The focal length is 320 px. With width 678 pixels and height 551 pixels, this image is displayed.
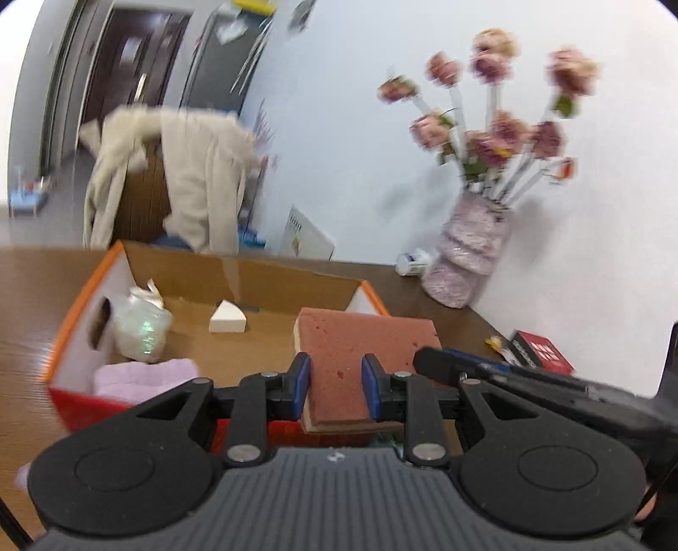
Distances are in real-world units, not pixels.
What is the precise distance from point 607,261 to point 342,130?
3.370 feet

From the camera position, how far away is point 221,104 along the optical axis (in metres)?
2.332

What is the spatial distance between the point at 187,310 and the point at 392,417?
1.089ft

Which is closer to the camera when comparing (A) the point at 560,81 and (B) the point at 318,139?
(A) the point at 560,81

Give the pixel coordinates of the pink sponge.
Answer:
[360, 352]

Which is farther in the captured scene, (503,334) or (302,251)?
(302,251)

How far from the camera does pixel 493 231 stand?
1.799ft

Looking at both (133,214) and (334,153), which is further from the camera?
(334,153)

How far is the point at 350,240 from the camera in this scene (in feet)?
3.550

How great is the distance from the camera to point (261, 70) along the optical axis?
2.074 m

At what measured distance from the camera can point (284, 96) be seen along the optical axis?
5.376 feet

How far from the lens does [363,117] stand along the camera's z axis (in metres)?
1.036

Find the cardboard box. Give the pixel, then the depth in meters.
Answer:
[263,276], 0.392 meters

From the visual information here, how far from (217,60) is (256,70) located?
35.9 centimetres

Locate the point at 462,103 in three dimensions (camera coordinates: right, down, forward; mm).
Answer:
(326, -469, 689)

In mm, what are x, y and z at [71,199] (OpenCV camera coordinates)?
(-2278, -706, 1914)

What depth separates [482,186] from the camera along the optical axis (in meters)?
0.544

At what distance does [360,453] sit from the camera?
0.063m

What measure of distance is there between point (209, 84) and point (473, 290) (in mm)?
2692
